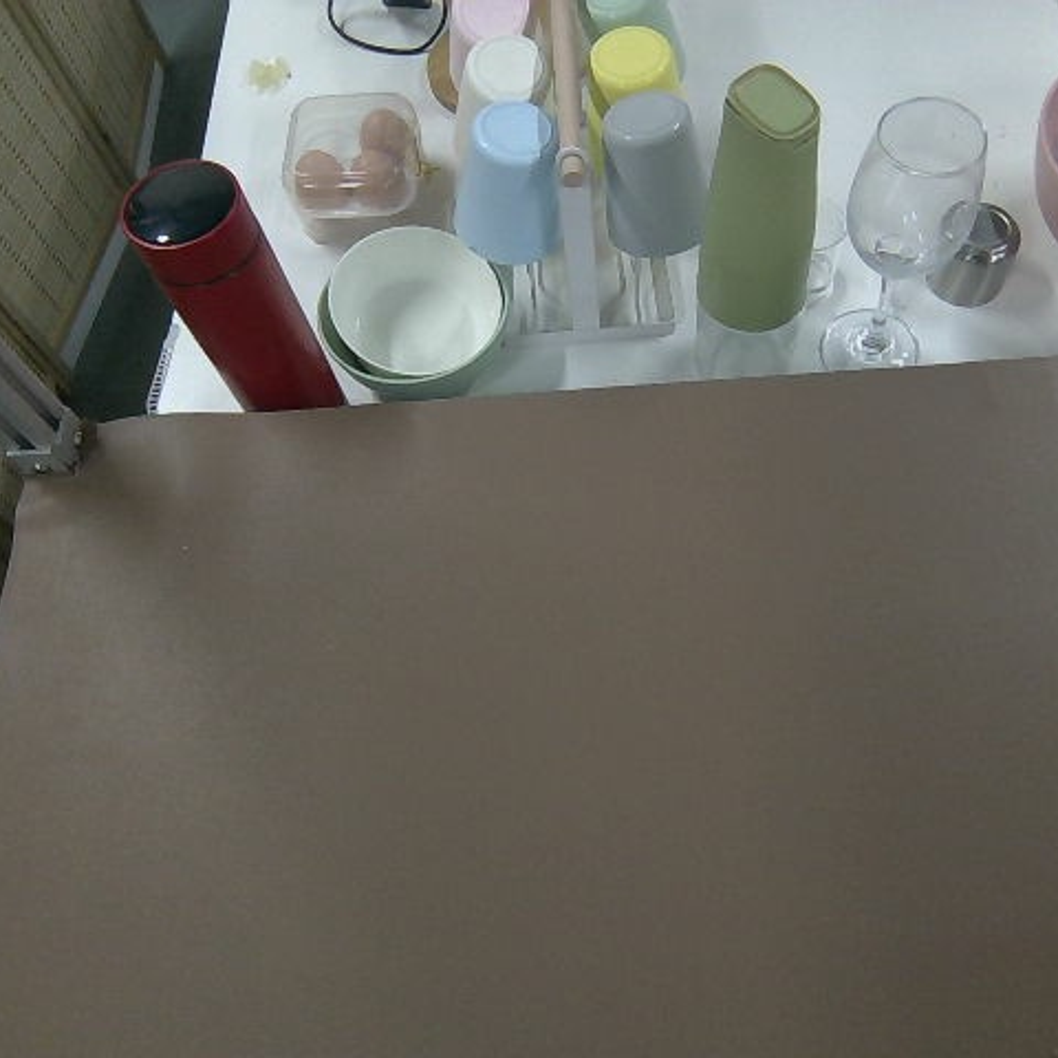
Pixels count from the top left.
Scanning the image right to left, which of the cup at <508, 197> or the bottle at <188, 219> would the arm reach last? the bottle
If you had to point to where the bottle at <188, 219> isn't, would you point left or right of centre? right
